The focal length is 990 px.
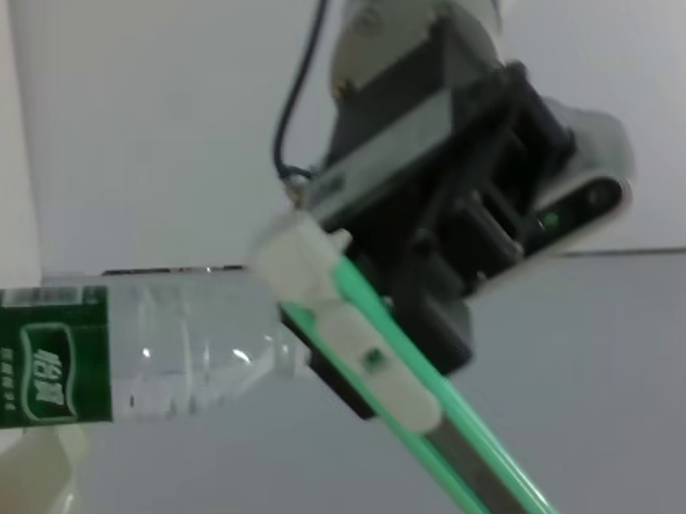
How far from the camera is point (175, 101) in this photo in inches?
33.43

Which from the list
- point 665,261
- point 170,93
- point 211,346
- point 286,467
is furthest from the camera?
point 665,261

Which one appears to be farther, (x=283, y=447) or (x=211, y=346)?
(x=283, y=447)

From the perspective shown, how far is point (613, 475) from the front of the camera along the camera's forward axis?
758mm

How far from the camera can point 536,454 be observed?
770 mm

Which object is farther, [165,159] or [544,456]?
[165,159]

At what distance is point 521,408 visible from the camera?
2.658 ft

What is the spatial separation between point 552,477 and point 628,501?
0.06 meters

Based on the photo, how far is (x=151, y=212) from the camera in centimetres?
89.7

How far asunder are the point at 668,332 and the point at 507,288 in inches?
5.95

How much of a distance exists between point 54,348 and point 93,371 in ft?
0.06

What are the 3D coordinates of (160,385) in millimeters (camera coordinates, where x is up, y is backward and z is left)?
(-54, -417, 76)

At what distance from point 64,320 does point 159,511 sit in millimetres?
335

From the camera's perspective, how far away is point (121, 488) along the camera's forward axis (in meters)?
0.72

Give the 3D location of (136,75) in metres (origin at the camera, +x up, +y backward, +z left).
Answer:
(0.152, -0.833, 0.173)

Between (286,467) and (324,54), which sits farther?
(324,54)

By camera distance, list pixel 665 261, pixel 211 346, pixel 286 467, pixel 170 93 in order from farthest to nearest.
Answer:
pixel 665 261, pixel 170 93, pixel 286 467, pixel 211 346

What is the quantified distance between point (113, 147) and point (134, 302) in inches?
18.44

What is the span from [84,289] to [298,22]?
46.1 centimetres

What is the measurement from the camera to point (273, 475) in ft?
2.42

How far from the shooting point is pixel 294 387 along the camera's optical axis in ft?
2.67

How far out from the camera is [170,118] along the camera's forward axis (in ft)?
2.81

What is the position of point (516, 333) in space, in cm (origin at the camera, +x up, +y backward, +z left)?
(-6.9, -88.8, -15.7)
